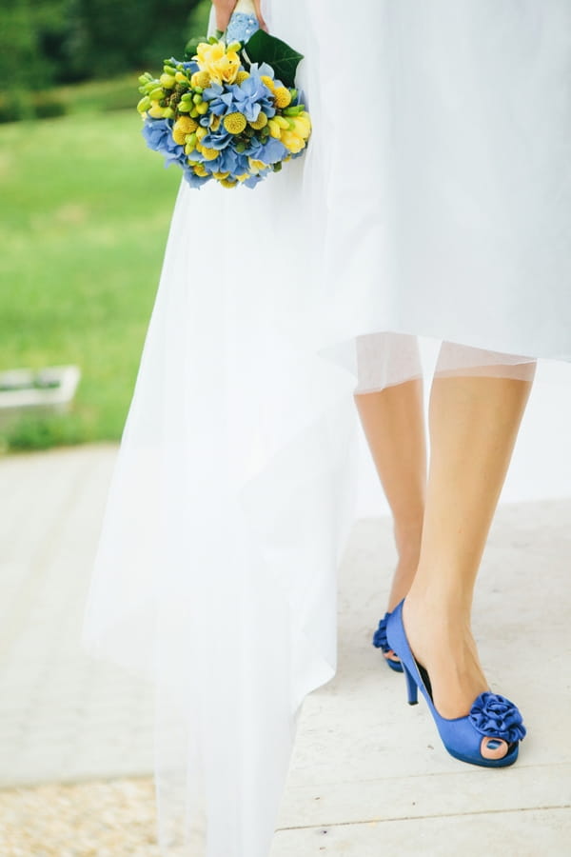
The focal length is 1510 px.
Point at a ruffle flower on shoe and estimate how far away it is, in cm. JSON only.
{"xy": [497, 717], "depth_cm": 158.3}
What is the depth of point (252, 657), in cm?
185.2
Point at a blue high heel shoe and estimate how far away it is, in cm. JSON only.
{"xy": [470, 725], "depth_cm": 159.5}
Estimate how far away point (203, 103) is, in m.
1.62
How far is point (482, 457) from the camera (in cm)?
160.8
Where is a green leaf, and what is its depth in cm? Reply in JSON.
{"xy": [273, 55], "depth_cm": 164.3}
